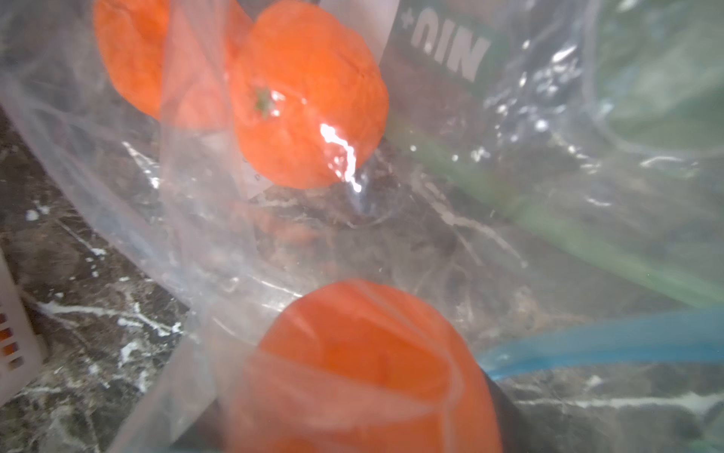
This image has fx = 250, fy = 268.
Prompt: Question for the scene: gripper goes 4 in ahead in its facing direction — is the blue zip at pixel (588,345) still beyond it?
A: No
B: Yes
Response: A

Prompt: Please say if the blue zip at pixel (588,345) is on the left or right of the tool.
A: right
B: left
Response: A

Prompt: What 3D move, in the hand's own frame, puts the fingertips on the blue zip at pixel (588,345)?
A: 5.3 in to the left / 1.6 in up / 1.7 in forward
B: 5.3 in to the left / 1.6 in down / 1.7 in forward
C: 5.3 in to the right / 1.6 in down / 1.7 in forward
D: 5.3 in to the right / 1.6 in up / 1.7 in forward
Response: C

